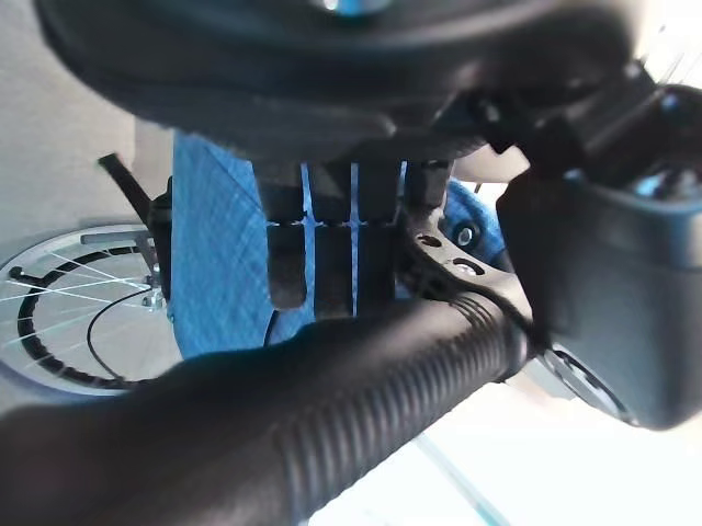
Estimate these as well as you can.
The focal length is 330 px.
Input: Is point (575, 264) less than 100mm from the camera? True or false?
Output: True.
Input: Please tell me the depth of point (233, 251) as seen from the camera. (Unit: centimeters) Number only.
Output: 25.3
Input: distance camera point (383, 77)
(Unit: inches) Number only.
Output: 2.0
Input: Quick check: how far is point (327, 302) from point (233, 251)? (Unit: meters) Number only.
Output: 0.155
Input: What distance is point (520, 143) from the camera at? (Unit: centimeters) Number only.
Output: 6.2
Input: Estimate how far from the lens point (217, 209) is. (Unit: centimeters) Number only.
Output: 26.0
